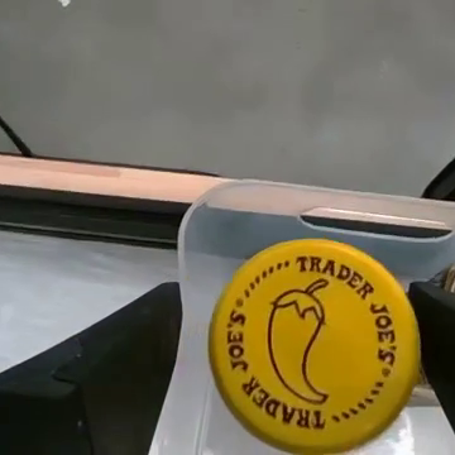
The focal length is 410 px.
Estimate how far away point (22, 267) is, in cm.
21.5
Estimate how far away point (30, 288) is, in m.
0.212
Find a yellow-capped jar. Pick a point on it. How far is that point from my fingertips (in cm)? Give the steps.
Where the fingertips would meet: pixel (298, 299), depth: about 10.9 cm
Yellow-capped jar: pixel (315, 344), depth: about 9.2 cm
Ahead = object depth - fingertip depth = 9.2 - 10.9 = -1.7 cm
Right of the fingertips: about 0.2 cm
Down from the fingertips: about 0.7 cm
Total distance = sqrt(ahead^2 + right^2 + down^2) = sqrt((-1.7)^2 + 0.2^2 + 0.7^2) = 1.8 cm
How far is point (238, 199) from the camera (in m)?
0.143
